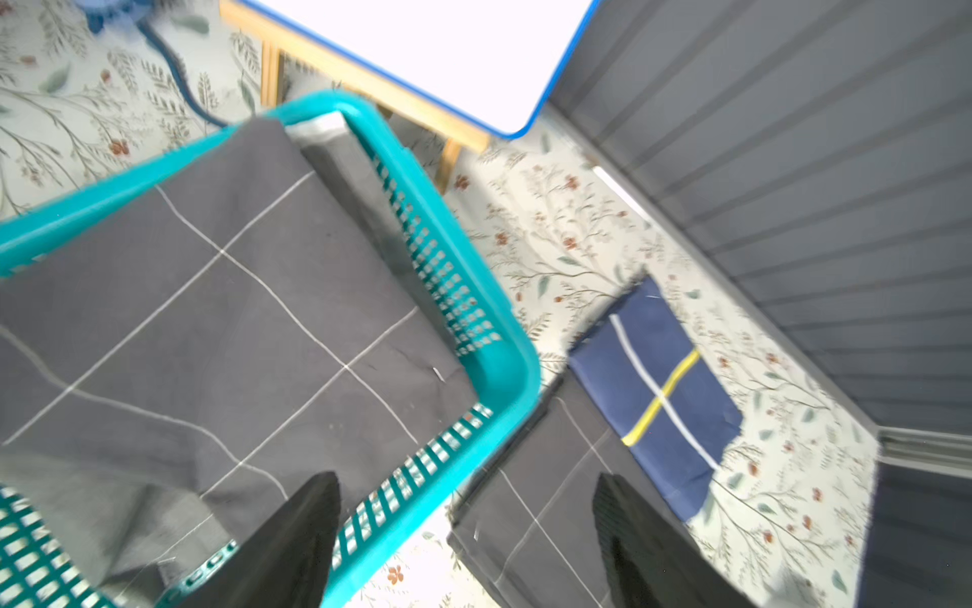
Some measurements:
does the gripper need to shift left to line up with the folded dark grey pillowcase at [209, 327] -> yes
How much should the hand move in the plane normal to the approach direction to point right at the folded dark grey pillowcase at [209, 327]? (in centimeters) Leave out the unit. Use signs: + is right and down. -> [-16.2, 2.1]
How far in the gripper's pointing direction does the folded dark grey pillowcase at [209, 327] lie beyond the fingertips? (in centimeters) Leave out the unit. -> 11.6
